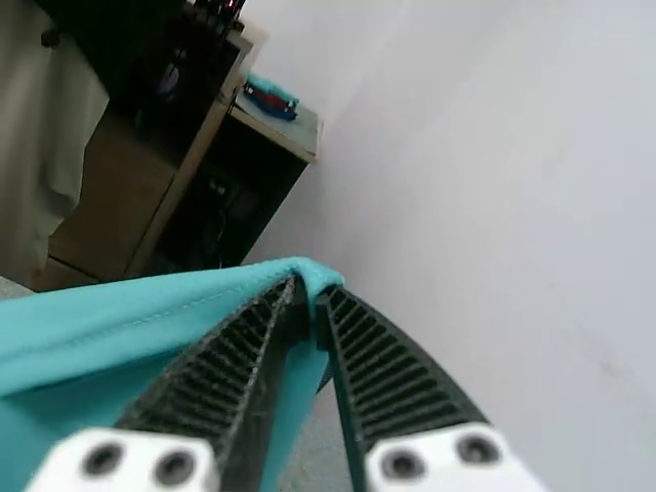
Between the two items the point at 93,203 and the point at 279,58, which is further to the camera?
the point at 279,58

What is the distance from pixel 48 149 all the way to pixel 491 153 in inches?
26.83

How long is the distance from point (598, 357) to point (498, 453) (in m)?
0.539

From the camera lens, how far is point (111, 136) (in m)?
0.842

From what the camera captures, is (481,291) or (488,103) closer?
(481,291)

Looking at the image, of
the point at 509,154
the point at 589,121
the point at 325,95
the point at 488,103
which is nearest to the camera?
the point at 589,121

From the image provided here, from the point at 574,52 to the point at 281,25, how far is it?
2.440 feet

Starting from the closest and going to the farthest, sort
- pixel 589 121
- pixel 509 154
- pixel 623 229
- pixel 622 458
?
pixel 622 458, pixel 623 229, pixel 589 121, pixel 509 154

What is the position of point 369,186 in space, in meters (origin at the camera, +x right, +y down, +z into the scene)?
(0.108, -0.122, 1.074)

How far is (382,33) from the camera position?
124.6 cm

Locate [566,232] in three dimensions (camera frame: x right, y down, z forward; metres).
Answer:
(0.324, -0.009, 0.620)

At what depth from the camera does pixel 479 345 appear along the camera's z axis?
2.181 feet

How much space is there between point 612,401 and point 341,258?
0.631m

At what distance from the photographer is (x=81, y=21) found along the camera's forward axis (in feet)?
1.749

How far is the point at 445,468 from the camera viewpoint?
0.072 meters

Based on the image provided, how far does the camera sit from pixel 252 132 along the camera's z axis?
1105 mm

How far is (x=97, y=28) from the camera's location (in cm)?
54.6

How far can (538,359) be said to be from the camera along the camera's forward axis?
22.97 inches

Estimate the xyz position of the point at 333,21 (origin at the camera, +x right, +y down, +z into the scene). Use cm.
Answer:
(2.9, -57.2, 122.5)

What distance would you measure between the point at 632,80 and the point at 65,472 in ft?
2.525

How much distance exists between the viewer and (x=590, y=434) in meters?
0.501

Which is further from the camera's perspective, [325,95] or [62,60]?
[325,95]

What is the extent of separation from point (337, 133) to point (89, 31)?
2.710ft
